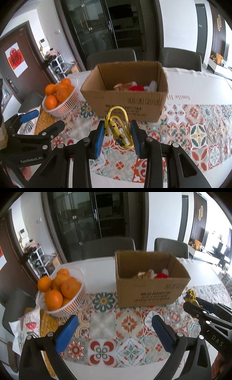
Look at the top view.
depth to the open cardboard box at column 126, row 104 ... 23 cm
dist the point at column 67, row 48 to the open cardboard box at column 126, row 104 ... 174 cm
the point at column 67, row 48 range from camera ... 129 cm
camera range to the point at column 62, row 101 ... 34 cm
